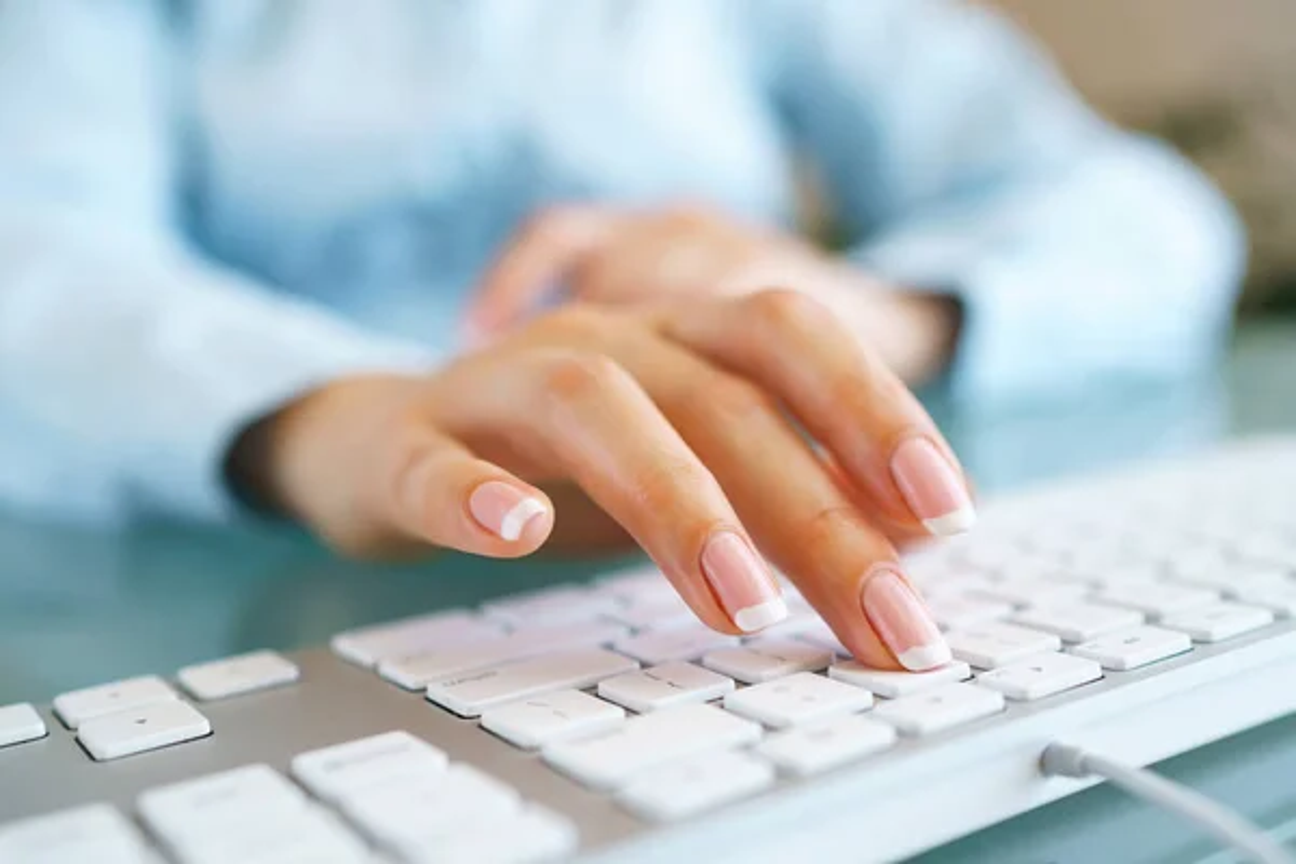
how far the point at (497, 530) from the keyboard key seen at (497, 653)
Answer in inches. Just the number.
0.7
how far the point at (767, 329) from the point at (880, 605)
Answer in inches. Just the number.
2.2
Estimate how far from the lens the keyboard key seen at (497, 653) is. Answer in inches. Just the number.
9.7
